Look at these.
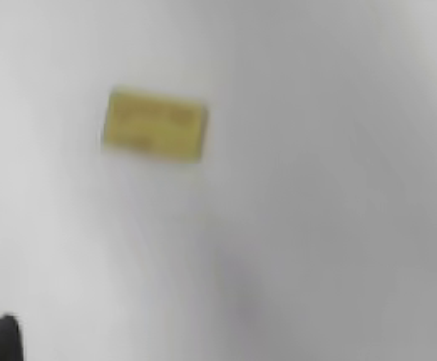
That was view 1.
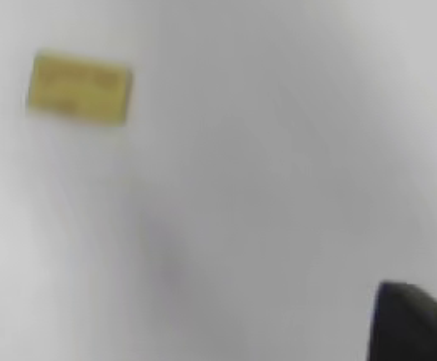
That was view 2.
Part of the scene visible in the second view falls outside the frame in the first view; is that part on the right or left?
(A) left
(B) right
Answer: (B) right
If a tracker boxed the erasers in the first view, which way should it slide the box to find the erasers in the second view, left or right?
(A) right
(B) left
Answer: (B) left
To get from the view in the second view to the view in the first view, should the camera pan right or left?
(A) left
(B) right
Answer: (A) left
